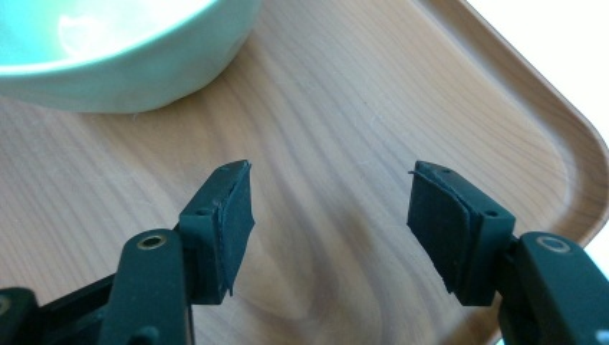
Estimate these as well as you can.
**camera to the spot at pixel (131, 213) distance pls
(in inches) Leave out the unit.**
4.9

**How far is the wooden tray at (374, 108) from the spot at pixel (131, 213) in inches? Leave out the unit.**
4.4

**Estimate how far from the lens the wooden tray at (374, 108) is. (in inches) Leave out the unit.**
5.5

